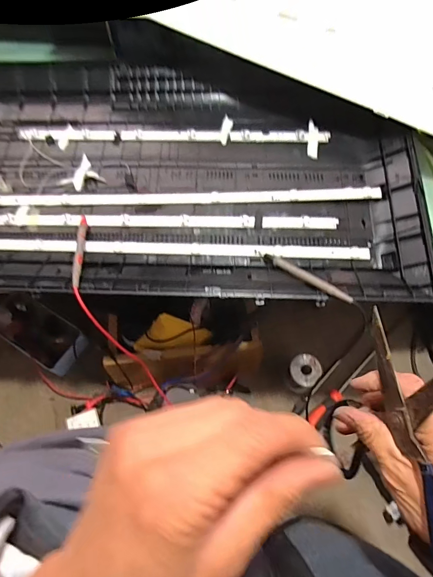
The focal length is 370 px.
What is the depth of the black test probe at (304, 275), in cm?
46.9
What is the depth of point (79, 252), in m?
0.492
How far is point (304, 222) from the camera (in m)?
0.527
